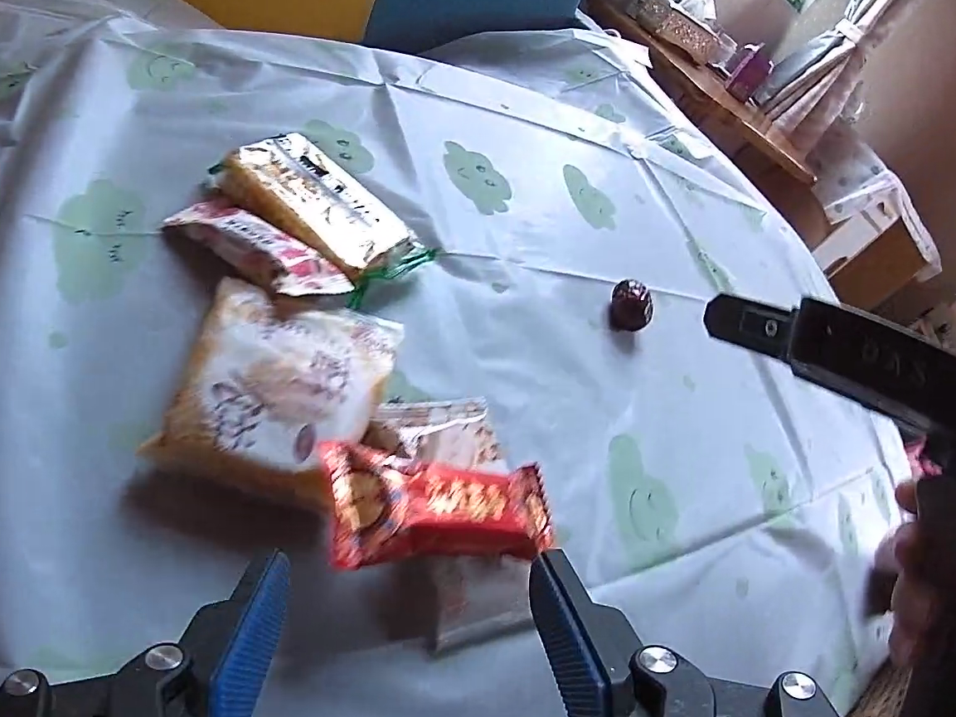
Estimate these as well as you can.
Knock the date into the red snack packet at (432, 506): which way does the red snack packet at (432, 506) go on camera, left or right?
Left
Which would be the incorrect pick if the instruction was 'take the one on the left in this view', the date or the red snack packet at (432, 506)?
The date
